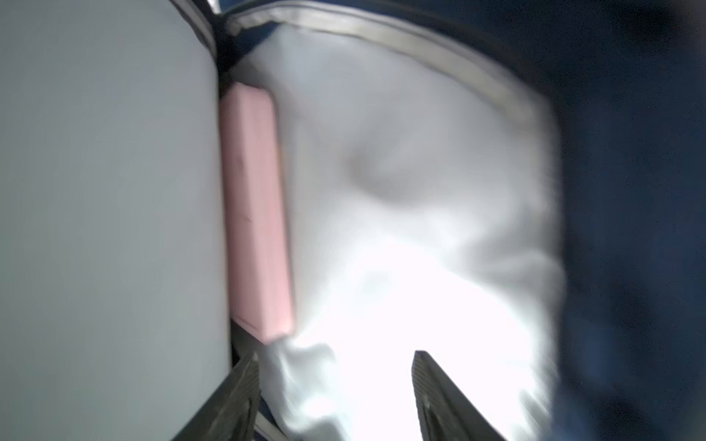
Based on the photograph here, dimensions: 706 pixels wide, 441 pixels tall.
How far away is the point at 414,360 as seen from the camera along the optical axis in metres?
0.095

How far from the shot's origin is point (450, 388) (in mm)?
74

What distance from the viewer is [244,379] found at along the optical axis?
0.072 meters

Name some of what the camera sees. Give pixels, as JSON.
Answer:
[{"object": "pencil case", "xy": [255, 214]}]

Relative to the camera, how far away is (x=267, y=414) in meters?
0.239

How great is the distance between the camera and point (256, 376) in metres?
0.079

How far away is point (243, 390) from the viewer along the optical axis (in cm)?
7.0

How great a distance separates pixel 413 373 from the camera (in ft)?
0.322
